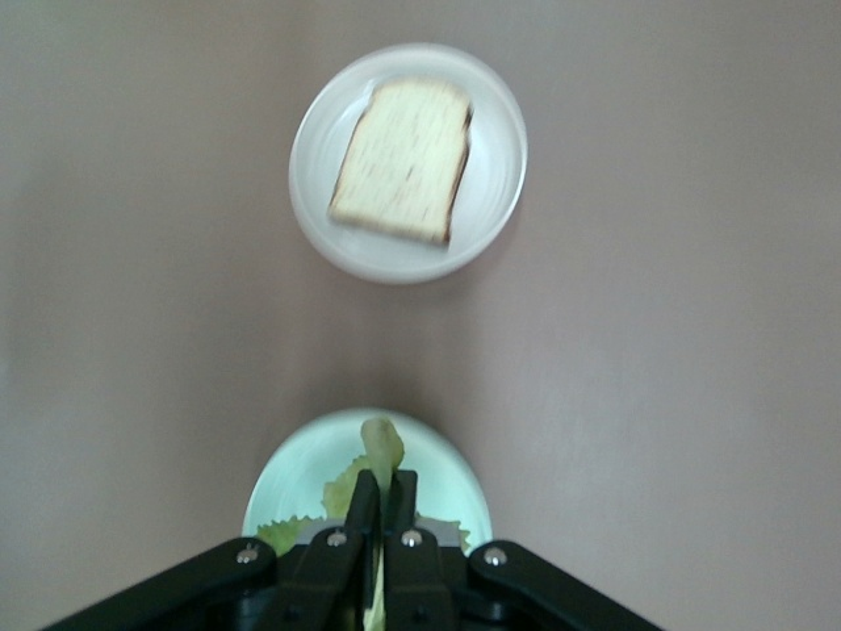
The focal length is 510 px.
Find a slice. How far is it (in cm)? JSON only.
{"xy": [404, 163], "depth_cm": 43.1}
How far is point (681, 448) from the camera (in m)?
0.391
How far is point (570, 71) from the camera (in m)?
0.433
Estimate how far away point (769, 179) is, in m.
0.401
